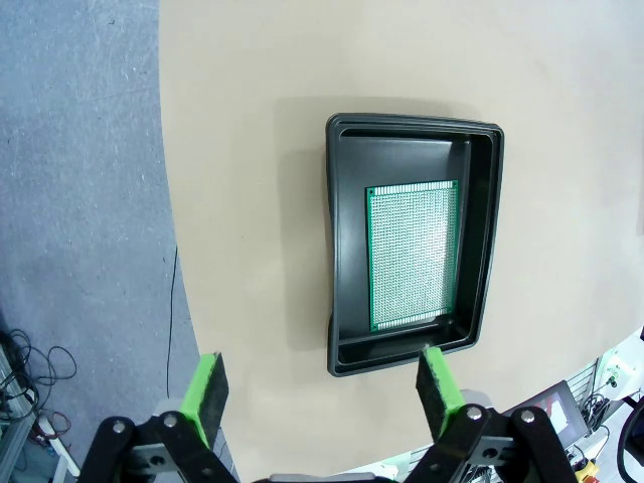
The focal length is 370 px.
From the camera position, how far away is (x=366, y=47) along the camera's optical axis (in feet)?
0.76

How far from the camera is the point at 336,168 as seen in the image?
216 mm

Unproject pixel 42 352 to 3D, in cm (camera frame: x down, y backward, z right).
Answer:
(41.3, -106.0, -108.6)

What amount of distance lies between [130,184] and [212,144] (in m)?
0.95

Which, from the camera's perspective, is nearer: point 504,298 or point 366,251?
point 366,251

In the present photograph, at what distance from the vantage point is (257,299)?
26.2 centimetres

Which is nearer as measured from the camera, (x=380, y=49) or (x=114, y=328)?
(x=380, y=49)

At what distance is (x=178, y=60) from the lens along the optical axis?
0.20 m

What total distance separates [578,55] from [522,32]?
0.311 ft

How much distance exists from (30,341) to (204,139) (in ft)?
4.60

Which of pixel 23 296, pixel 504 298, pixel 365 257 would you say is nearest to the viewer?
pixel 365 257

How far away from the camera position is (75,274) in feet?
3.38

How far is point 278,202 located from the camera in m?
0.25

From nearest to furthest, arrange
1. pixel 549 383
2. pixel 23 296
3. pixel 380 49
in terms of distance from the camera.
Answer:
1. pixel 380 49
2. pixel 549 383
3. pixel 23 296

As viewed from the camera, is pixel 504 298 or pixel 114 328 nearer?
pixel 504 298

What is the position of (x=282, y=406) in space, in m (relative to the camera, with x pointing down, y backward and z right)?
(0.140, -0.296, -0.036)

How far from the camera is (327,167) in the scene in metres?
0.22

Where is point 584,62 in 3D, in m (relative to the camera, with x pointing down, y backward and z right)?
(-0.203, -0.287, 0.289)

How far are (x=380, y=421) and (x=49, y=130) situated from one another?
1.22 metres

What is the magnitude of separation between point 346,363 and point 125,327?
1.13 m

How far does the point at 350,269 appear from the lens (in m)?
0.27

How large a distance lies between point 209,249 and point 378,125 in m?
0.14

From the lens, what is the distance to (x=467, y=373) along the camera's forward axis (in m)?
0.35
